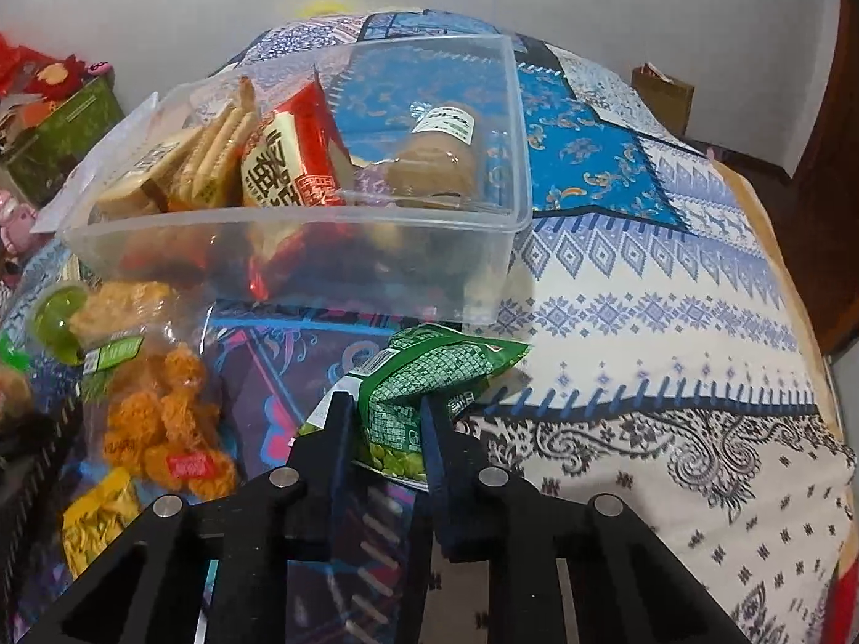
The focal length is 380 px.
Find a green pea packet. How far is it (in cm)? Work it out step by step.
Position in the image: (425, 374)
Edge pixels: (360, 460), (462, 333)
Span in pixels = sqrt((462 - 360)^2 + (460 - 333)^2) = 163 px
Actual span ≈ 5.2 cm
Depth = focal length * actual span / span in pixels = 380 * 5.2 / 163 = 12.1 cm
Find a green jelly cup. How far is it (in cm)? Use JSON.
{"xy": [58, 318], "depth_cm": 17.4}
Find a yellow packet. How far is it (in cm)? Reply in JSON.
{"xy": [98, 515], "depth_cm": 9.7}
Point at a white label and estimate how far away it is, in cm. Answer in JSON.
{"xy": [445, 124], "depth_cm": 15.2}
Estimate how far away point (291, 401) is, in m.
0.15
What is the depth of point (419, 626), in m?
0.09
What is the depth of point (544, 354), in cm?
14.8
